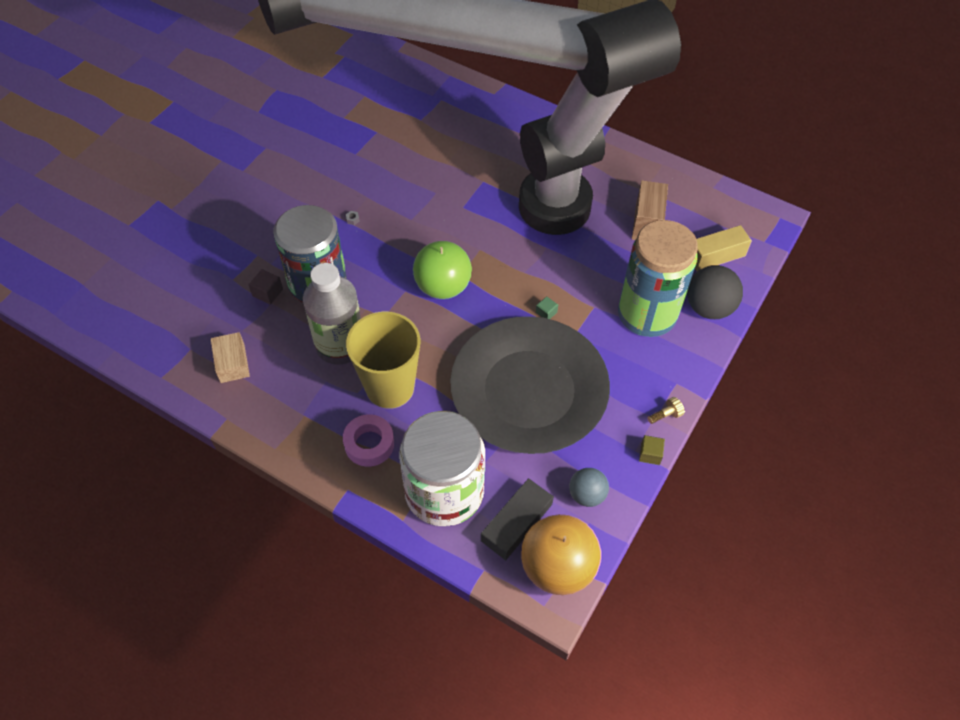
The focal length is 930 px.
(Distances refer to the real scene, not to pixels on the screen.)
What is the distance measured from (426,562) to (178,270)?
50.7cm

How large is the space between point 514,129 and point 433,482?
61.6 centimetres

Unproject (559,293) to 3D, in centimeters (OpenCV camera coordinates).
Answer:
(10.0, -8.4, 117.4)

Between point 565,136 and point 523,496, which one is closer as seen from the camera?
point 523,496

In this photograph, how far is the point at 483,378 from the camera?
43.33 inches

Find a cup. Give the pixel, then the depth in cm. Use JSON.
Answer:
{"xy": [385, 352], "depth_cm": 108.6}

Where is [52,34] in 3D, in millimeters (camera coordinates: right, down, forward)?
(-656, -499, 1426)

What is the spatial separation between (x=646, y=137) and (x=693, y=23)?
0.53 m

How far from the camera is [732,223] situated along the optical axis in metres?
1.24

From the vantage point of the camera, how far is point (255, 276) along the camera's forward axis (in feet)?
3.77

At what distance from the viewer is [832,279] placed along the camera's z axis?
2.37 meters

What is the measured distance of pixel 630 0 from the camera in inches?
109.30

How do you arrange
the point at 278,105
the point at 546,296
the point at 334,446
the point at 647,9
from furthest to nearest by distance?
the point at 278,105 → the point at 546,296 → the point at 334,446 → the point at 647,9

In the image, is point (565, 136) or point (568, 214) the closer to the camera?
point (565, 136)

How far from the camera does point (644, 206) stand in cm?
119.0

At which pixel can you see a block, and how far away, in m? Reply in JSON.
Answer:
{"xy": [652, 450], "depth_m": 1.032}

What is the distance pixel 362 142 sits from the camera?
1311mm

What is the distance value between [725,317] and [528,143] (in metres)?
0.33

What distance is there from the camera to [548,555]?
918 mm
